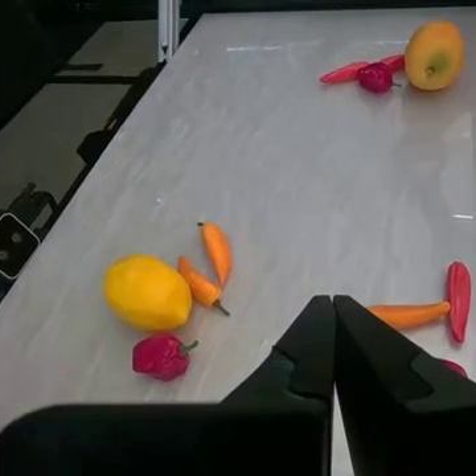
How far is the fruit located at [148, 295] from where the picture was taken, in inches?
10.9 inches.
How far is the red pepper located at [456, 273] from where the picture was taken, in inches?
11.5 inches.
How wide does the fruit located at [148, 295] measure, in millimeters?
55 millimeters.
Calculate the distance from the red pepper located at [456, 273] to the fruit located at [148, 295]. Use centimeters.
20.5 centimeters.
